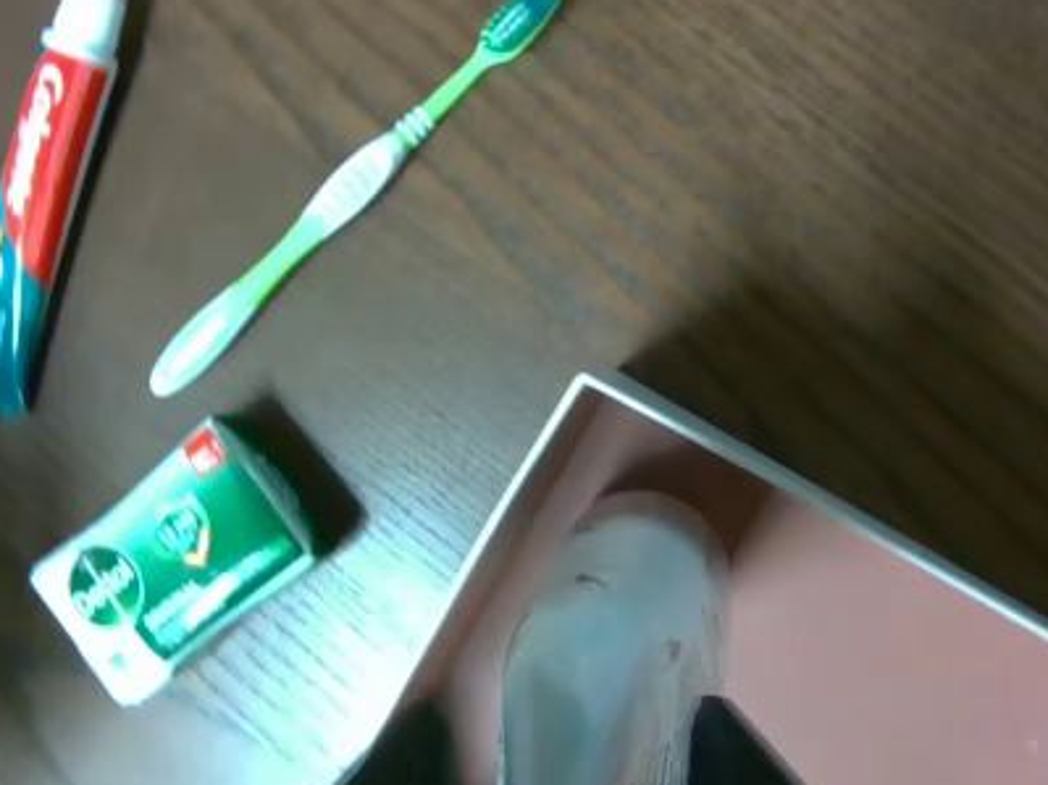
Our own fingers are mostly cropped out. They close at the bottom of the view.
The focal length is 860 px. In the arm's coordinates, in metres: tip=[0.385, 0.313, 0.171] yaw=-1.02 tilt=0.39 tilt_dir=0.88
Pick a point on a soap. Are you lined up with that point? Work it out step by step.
Soap: at (198, 544)
Spot straight below the gripper: (646, 531)
Offset right in the picture ~ -0.136 m
Offset up in the picture ~ -0.003 m
Picture right, in the arm's axes = (cos(yaw), sin(yaw)) = (cos(-1.02), sin(-1.02)) = (0.523, -0.852)
Picture up, in the arm's axes = (-sin(yaw), cos(yaw)) = (0.852, 0.523)
Move = offset right * picture right + offset up * picture up = -0.136 * (0.523, -0.852) + (-0.003) * (0.852, 0.523) = (-0.074, 0.114) m
Target = tip + move = (0.385, 0.313) + (-0.074, 0.114) = (0.311, 0.427) m
Length of the move = sqrt((-0.074)**2 + 0.114**2) = 0.136 m
Lined up (within 0.02 m)? 0.136 >= 0.02, so no
